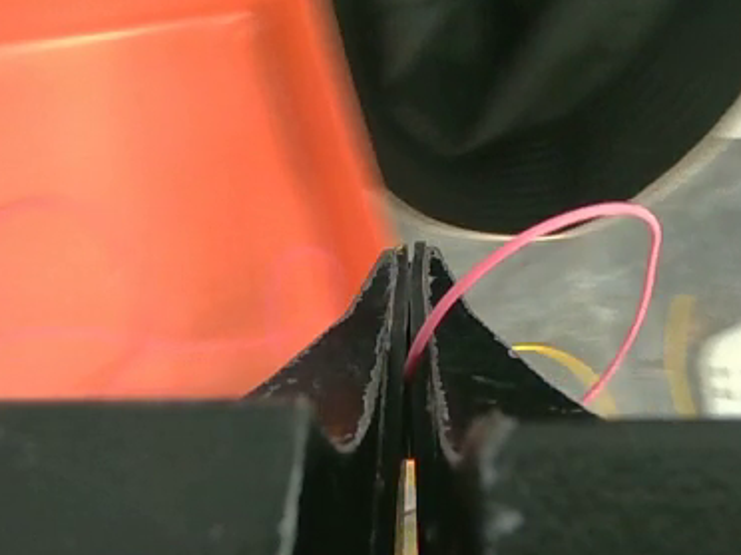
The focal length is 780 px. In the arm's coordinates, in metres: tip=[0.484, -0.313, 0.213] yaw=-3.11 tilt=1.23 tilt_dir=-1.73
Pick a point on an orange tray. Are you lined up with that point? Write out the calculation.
Orange tray: pixel (78, 185)
Going straight down, the gripper lands at: (187, 344)
Gap right in the image: about -0.048 m
Gap up in the image: about 0.059 m
Image right, in the arm's axes = (cos(yaw), sin(yaw)) = (cos(-3.11), sin(-3.11)) = (-1.000, -0.032)
Image up, in the arm's axes = (-sin(yaw), cos(yaw)) = (0.032, -1.000)
Move = gap right * image right + gap up * image up = -0.048 * (-1.000, -0.032) + 0.059 * (0.032, -1.000) = (0.050, -0.057) m
Goal = tip + move = (0.484, -0.313) + (0.050, -0.057) = (0.534, -0.370) m
Distance to move = sqrt(0.050^2 + (-0.057)^2) = 0.076 m
Lined up (within 0.02 m)? 0.076 >= 0.02, so no
